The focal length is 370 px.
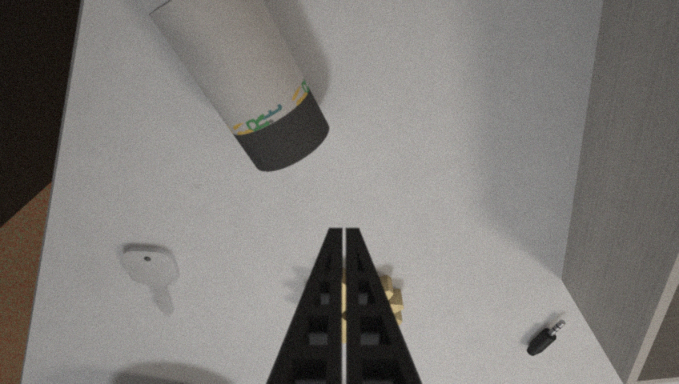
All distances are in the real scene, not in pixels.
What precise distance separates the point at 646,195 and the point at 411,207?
0.298 ft

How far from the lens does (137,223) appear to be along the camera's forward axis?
19.5 cm

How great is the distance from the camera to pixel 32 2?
654mm

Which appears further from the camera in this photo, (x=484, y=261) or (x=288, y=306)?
(x=288, y=306)

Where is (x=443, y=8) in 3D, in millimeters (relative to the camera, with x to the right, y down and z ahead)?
(37, -65, 133)

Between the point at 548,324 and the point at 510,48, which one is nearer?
the point at 510,48

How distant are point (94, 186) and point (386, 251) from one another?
5.93 inches

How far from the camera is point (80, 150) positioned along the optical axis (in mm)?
170

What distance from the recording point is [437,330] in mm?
248

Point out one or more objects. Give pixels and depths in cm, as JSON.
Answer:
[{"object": "key", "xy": [154, 272], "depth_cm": 21.2}, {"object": "plug", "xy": [544, 339], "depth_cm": 24.0}, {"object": "battery", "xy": [246, 77], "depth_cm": 11.6}]

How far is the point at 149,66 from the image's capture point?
0.15 m

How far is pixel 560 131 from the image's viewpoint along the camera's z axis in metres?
0.16

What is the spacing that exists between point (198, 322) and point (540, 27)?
0.804 ft

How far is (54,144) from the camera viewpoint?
3.223 feet

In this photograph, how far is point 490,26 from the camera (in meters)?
0.14

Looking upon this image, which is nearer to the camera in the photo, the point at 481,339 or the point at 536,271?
the point at 536,271

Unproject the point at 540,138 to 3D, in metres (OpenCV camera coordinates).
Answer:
(0.087, -0.023, 0.163)

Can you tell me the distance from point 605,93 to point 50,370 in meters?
0.39
